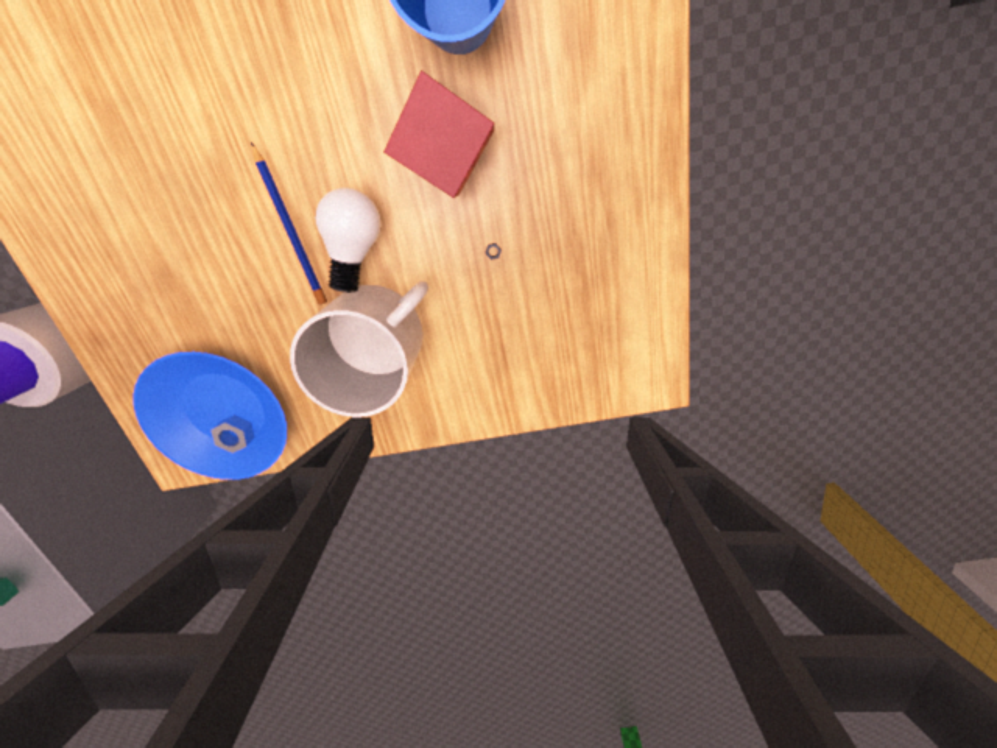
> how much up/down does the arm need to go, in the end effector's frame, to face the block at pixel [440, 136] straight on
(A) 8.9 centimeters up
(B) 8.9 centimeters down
(A) 8.9 centimeters up
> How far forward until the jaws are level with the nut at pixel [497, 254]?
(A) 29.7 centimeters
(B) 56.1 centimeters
(A) 29.7 centimeters
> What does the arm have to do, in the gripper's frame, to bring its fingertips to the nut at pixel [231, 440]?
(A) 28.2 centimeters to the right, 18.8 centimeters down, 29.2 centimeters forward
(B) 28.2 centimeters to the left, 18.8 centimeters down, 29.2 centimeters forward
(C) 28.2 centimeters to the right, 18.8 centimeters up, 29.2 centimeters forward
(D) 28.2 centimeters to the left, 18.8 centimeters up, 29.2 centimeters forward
(B) 28.2 centimeters to the left, 18.8 centimeters down, 29.2 centimeters forward
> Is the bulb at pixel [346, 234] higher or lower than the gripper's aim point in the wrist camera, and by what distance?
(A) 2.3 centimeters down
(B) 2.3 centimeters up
(B) 2.3 centimeters up
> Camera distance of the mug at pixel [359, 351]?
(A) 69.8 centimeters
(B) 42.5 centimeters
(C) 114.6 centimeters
(B) 42.5 centimeters
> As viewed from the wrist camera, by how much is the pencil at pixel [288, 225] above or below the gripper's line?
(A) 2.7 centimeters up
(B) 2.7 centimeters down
(A) 2.7 centimeters up
